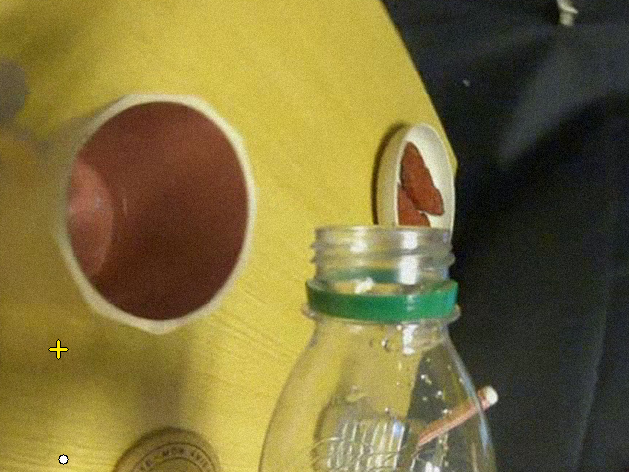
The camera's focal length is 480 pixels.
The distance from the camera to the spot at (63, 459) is 0.21 m.
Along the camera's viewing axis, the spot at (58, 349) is 0.23 m out.
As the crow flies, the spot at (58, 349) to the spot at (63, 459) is 0.07 m.
